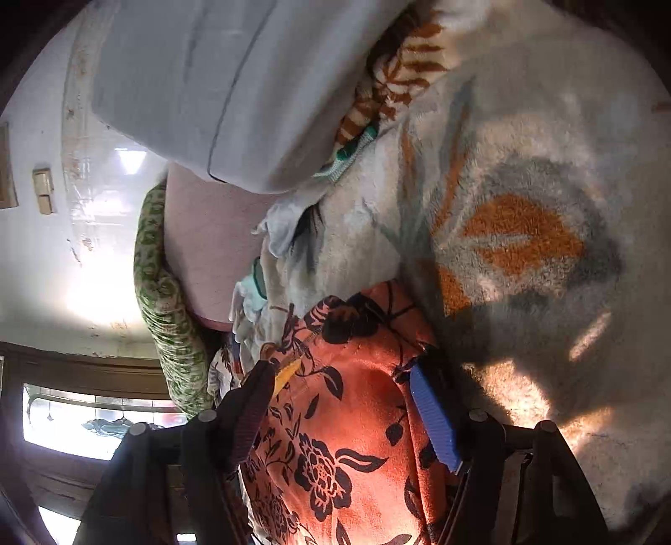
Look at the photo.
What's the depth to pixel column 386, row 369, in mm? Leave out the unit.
108
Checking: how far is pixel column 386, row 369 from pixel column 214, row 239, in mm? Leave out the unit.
328
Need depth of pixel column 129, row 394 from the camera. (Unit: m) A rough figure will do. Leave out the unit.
0.94
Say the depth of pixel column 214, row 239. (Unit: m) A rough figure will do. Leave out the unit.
0.34
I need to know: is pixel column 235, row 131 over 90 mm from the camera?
Yes.
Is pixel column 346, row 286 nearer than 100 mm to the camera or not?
No.
